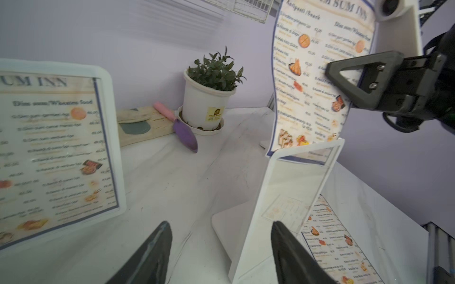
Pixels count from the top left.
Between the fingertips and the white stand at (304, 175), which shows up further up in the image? The white stand at (304, 175).
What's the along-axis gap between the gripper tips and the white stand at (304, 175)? 12 cm.
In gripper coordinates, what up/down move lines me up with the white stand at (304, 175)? Down 6 cm.
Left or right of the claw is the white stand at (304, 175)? Right.
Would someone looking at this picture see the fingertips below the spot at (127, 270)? No.
